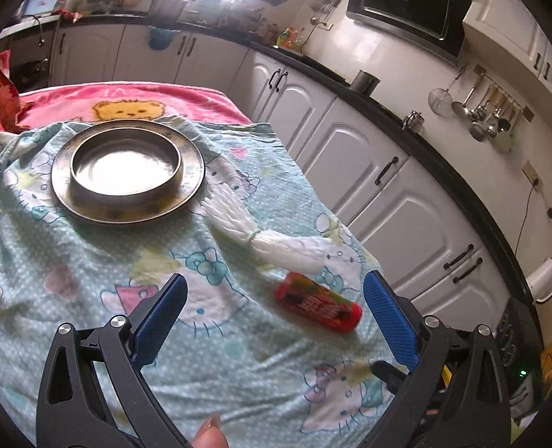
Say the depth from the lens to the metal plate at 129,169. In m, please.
0.211 m
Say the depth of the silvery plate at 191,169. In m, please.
0.248 m
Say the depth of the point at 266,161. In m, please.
0.355 m
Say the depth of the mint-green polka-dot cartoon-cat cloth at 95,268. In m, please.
0.131 m
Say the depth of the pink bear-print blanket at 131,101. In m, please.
0.317 m
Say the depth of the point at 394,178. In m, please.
0.671 m
